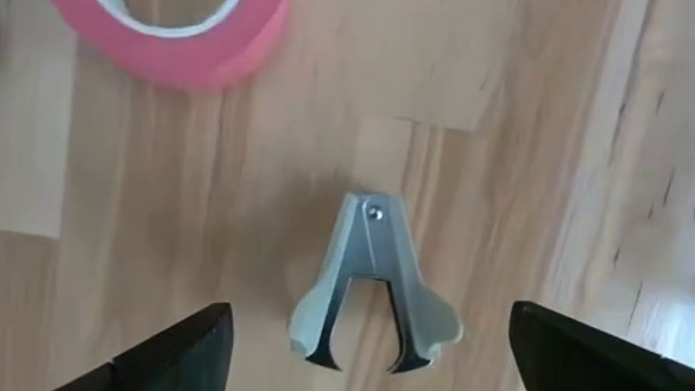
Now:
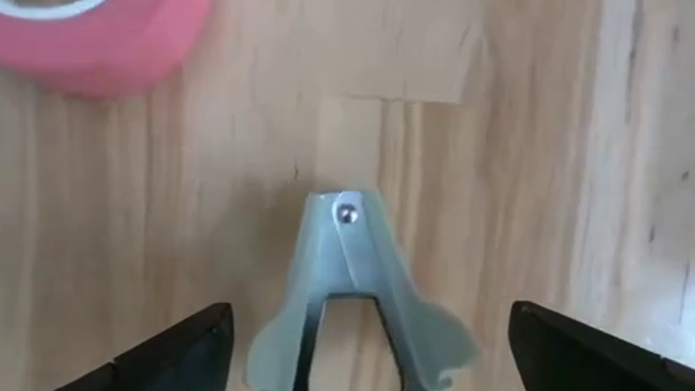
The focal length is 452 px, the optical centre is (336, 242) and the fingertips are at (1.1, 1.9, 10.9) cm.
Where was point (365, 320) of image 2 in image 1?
[375, 296]
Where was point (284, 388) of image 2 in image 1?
[312, 342]
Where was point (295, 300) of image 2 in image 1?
[328, 276]
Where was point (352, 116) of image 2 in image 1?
[386, 132]
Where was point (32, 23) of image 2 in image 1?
[152, 38]
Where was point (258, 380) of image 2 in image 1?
[296, 332]
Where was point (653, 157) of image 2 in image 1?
[626, 198]
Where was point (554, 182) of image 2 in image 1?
[543, 206]
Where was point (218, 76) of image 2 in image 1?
[282, 85]
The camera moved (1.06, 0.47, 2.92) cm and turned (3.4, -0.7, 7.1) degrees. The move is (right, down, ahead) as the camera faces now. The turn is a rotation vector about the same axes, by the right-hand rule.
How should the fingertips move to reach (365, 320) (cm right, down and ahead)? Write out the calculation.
Same point in image 1: (375, 296)
Lens distortion: small
Without the rotation = (375, 296) rotated by (-3.4, 0.7, -7.1) degrees = (389, 318)
Parallax in x = 389 - 365 = 24 px
Pixels from centre = 389 - 336 = 53 px
Depth = (focal length · move right - pixels from centre · move ahead) / parallax = (452 · 1.06 - 53 · 2.92) / 24 = (479.12 - 154.76) / 24 = 324.36 / 24 = 13.5 cm
Right of the camera = (x - centre x) · depth / focal length = (365 - 336) · 13.5 / 452 = 0.9 cm
Down from the camera = (y - centre y) · depth / focal length = (320 - 242) · 13.5 / 452 = 2.3 cm
Offset = (right, down, depth) - fingertips = (0.9, 2.3, 13.5) - (1.1, 1.9, 10.9) = (-0.2, 0.4, 2.6) cm
Between the fingers? no
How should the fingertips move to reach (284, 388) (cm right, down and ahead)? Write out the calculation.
Same point in image 1: (312, 342)
Lens distortion: small
Without the rotation = (312, 342) rotated by (-3.4, 0.7, -7.1) degrees = (332, 372)
Parallax in x = 332 - 284 = 48 px
Pixels from centre = 332 - 336 = -4 px
Depth = (focal length · move right - pixels from centre · move ahead) / parallax = (452 · 1.06 - (-4) · 2.92) / 48 = (479.12 - (-11.68)) / 48 = 490.8 / 48 = 10.2 cm
Right of the camera = (x - centre x) · depth / focal length = (284 - 336) · 10.2 / 452 = -1.2 cm
Down from the camera = (y - centre y) · depth / focal length = (388 - 242) · 10.2 / 452 = 3.3 cm
Offset = (right, down, depth) - fingertips = (-1.2, 3.3, 10.2) - (1.1, 1.9, 10.9) = (-2.3, 1.4, -0.7) cm
Between the fingers? maybe
